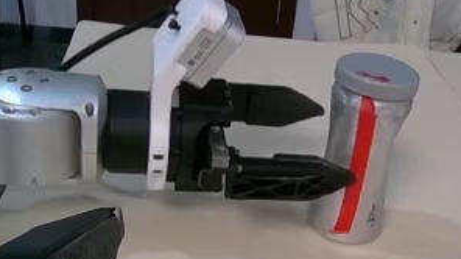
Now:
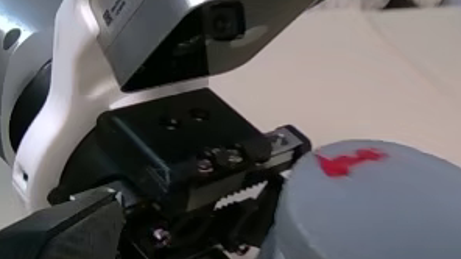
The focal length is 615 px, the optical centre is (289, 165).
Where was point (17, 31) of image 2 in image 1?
moved
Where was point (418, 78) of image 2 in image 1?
out of view
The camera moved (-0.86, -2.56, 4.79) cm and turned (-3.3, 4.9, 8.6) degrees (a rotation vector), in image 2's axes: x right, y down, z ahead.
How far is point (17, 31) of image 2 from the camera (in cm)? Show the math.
Match in image 1: it moved, so can't triangulate
Depth by eye ≈ 19.0 cm
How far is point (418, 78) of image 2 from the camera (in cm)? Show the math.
Match in image 1: out of view, so can't triangulate
Depth by eye ≈ 55.7 cm
